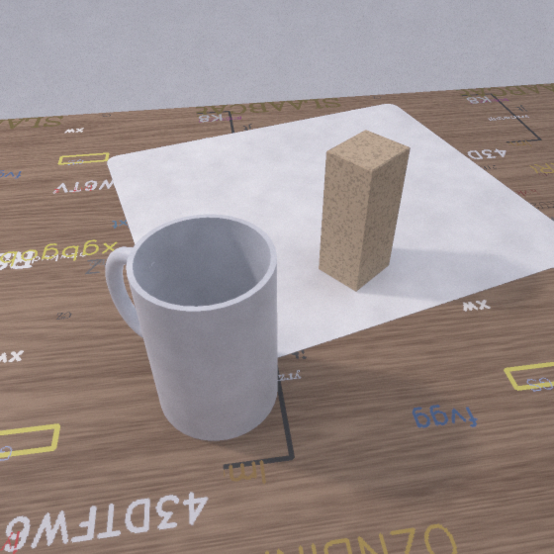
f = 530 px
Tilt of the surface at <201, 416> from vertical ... 0 deg
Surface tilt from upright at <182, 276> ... 0 deg
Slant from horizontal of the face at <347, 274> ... 90 deg
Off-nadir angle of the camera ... 48 deg
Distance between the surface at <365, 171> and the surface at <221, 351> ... 0.154 metres
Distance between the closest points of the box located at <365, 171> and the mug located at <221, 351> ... 0.093 metres
